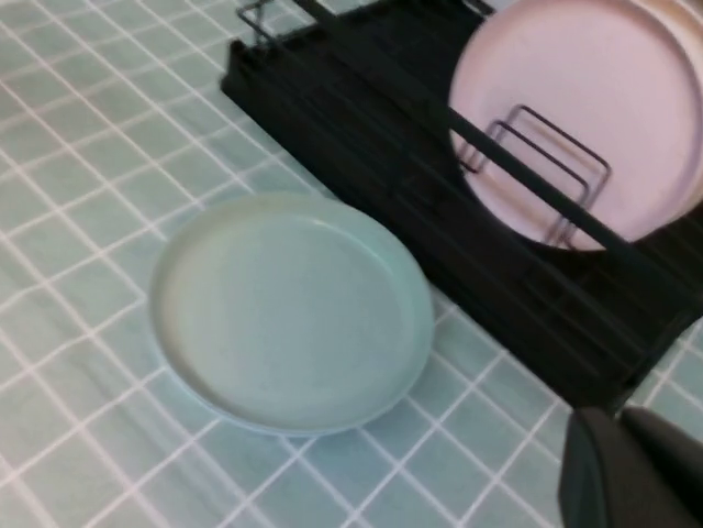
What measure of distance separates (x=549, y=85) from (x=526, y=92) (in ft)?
0.055

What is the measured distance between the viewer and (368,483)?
0.393 meters

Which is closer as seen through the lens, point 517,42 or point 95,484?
point 95,484

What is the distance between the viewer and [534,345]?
46.6 cm

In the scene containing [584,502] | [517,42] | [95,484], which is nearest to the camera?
[584,502]

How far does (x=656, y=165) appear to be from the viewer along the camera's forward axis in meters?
0.459

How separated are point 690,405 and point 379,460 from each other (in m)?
0.235

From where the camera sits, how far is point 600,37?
465 mm

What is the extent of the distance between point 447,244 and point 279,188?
14.1 centimetres

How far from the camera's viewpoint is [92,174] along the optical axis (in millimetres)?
500

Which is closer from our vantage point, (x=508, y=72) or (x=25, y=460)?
(x=25, y=460)

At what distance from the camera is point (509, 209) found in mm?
505

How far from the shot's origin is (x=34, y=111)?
1.718 feet

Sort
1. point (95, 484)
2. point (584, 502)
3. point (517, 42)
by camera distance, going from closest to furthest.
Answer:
point (584, 502)
point (95, 484)
point (517, 42)

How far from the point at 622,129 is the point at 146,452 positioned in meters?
0.379

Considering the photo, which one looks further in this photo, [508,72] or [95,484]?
[508,72]

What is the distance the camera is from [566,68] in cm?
48.1

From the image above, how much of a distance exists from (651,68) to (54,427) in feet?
1.446

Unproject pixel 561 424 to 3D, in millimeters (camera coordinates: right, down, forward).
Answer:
(146, 101, 444)

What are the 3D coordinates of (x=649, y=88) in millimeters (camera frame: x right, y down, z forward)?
(208, -124, 455)

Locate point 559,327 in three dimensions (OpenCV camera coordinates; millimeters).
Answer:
(154, 39, 474)

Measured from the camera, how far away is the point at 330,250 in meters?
0.493

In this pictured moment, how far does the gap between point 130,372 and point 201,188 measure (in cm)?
16.6
